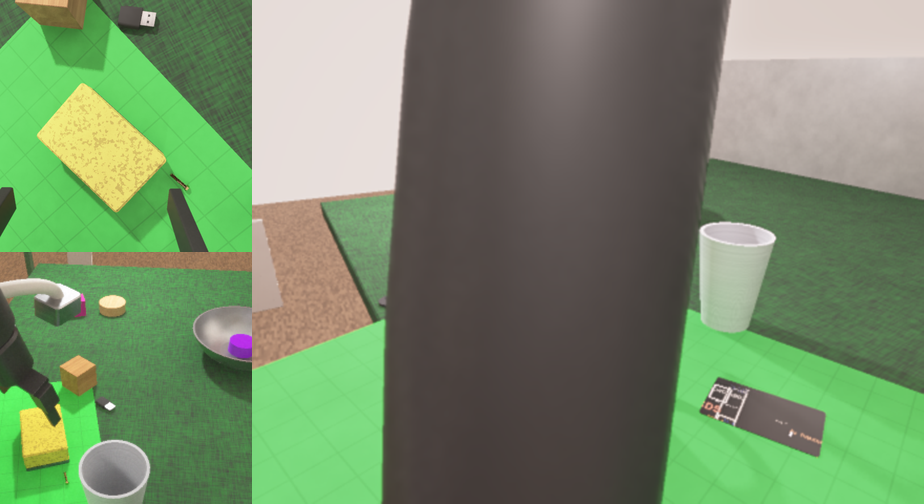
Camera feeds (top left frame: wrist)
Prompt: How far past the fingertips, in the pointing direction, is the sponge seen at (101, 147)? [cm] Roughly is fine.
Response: 6

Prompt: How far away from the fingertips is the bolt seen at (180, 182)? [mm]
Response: 105

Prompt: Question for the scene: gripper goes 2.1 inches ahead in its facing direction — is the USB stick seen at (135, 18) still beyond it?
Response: yes

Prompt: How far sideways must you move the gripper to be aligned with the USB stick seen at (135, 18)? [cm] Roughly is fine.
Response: 3 right

